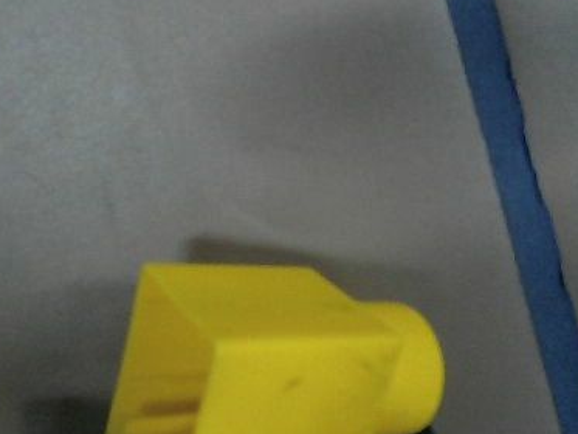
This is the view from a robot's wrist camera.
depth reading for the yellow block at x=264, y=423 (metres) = 0.122
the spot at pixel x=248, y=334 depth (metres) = 0.119
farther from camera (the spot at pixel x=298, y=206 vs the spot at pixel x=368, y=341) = spot at pixel x=298, y=206
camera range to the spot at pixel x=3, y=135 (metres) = 0.149
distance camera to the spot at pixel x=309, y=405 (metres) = 0.124
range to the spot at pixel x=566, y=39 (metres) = 0.159
